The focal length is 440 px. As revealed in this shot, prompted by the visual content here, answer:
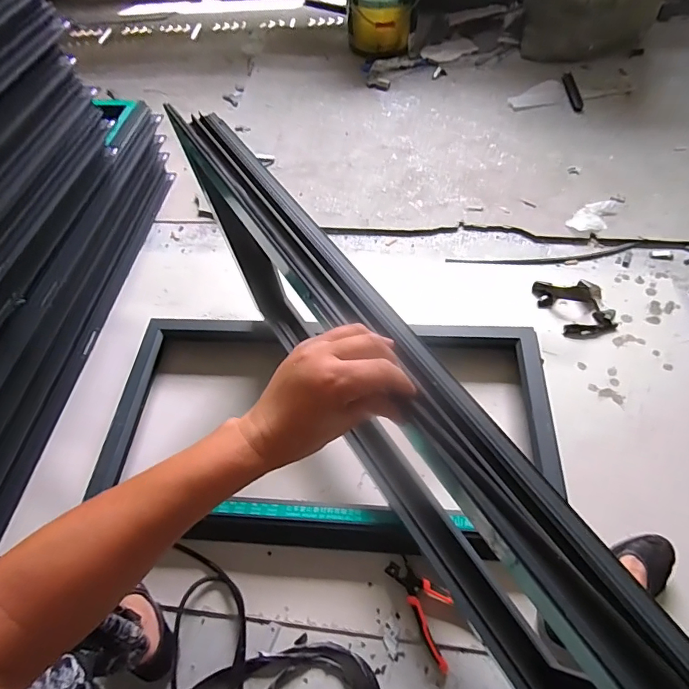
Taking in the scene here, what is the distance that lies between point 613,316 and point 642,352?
0.337ft

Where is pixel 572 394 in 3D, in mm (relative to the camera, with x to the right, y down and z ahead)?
(487, 108, 942)

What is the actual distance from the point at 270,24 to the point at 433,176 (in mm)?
1298

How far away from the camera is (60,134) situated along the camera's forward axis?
0.89 m

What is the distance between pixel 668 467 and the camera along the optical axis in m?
0.85

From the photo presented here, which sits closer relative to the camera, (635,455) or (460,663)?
(460,663)

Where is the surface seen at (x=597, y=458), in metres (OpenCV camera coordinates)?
(0.500, 0.225, 0.873)

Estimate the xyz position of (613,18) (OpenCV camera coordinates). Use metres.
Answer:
(0.951, -1.150, 1.568)

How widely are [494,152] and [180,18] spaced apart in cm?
170.4

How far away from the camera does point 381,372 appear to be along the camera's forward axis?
314 mm

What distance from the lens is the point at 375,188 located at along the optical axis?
1329mm

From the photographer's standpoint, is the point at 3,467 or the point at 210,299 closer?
the point at 3,467

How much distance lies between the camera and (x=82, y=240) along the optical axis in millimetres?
978

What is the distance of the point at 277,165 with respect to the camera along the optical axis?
1423 mm

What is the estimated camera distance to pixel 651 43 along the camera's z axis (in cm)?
171.0

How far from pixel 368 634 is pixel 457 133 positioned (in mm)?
1438

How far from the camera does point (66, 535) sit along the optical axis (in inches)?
10.94

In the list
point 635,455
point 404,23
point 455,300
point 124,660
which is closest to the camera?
point 124,660

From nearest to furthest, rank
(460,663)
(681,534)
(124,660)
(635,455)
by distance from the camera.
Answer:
(124,660)
(460,663)
(681,534)
(635,455)

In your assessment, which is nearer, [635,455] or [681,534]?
[681,534]

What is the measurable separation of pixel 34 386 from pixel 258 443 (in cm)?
81.8

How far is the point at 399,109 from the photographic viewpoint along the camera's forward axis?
1571 mm

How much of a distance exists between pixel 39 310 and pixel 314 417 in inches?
32.67
